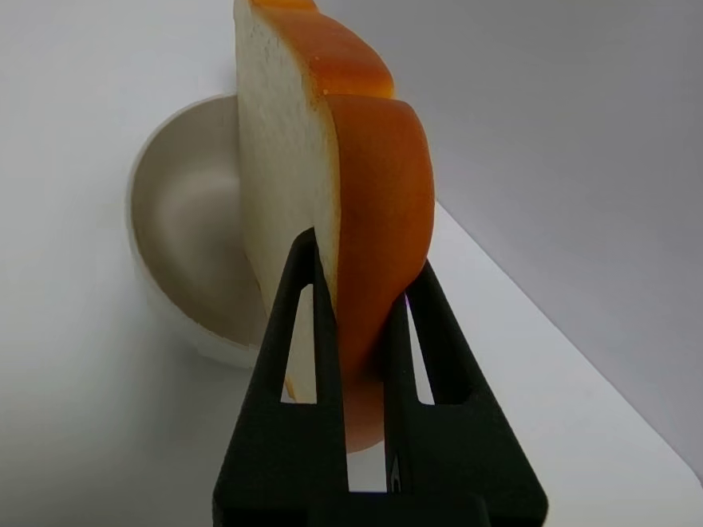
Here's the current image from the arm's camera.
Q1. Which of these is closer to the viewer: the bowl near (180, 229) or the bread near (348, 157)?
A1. Looks like the bread.

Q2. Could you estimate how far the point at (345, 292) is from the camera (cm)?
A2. 10.6cm, roughly.

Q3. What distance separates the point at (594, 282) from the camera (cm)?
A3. 29.4cm from the camera.

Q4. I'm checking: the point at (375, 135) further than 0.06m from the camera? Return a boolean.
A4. True

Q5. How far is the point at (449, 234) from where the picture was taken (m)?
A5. Approximately 0.334m.

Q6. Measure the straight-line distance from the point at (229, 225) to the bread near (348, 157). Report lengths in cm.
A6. It's about 16.9cm.

